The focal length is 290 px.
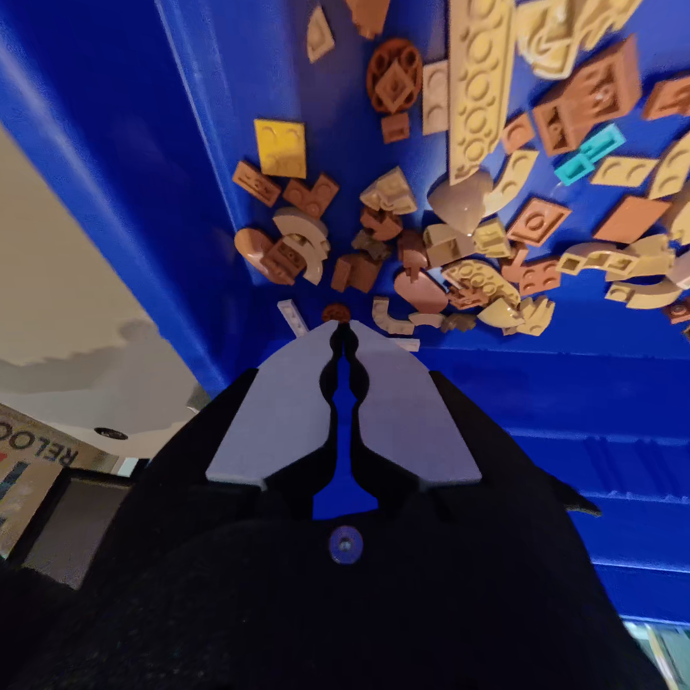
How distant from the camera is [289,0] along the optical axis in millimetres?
75

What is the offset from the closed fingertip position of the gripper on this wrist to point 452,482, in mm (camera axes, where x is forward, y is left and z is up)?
(-80, -24, -40)

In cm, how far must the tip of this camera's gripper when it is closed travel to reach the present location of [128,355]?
17.5

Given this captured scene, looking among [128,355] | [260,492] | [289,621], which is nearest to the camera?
[289,621]

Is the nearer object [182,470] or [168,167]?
[182,470]

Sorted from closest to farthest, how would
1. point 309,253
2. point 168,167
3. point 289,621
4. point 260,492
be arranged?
point 289,621 < point 260,492 < point 168,167 < point 309,253

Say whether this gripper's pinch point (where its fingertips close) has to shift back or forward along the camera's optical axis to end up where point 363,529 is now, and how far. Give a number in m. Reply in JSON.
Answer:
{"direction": "back", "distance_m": 0.092}

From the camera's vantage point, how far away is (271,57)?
0.084m

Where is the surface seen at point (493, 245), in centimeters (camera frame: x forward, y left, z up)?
(11.7, -6.0, 4.0)

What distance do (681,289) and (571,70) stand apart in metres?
0.102

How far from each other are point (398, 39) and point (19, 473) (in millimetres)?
2391

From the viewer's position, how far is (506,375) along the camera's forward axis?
16.5 cm

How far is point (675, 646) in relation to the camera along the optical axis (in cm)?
368.4

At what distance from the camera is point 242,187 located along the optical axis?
0.373 ft

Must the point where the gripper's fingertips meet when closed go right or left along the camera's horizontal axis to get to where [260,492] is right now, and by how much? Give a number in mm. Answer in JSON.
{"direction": "left", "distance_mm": 18}

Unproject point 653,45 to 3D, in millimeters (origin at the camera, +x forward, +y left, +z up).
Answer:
(75, -80, 78)

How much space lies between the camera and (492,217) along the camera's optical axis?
11.4 cm

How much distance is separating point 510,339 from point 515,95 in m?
0.115

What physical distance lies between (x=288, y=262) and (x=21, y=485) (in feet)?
7.657

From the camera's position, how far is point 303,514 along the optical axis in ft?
0.406

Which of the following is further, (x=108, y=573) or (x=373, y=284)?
(x=373, y=284)

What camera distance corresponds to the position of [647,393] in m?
0.155

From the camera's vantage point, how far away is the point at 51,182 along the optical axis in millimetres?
69

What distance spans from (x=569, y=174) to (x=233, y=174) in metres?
0.120

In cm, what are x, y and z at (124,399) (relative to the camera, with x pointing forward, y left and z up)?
(26.8, 20.4, -5.0)

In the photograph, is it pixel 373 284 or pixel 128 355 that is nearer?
pixel 373 284

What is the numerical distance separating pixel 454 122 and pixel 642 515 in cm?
17.4
